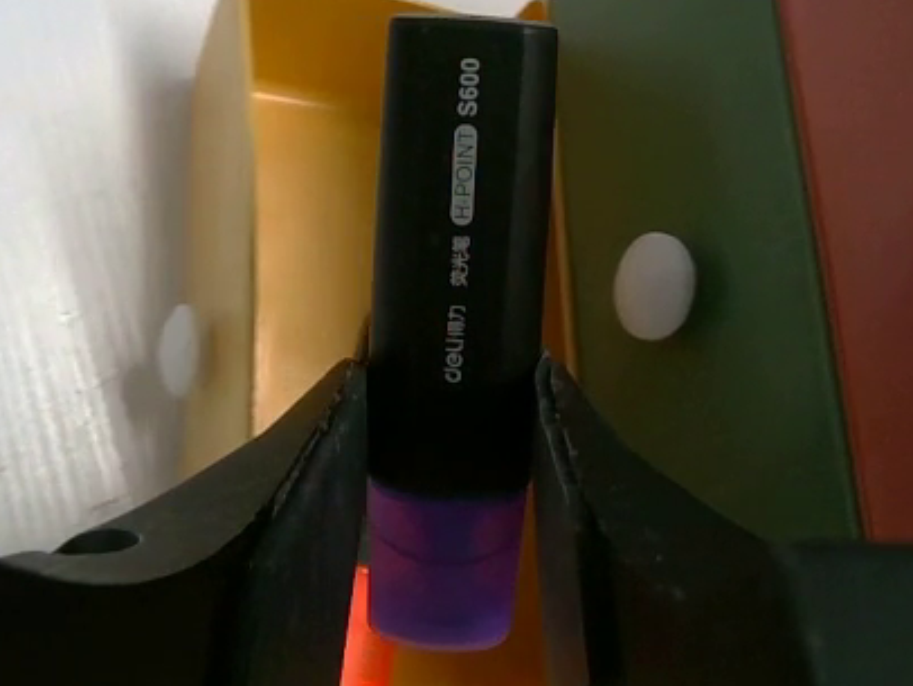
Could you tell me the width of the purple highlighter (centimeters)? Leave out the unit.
2.6
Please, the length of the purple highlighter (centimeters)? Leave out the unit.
9.8
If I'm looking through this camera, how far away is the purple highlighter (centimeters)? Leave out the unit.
12.6
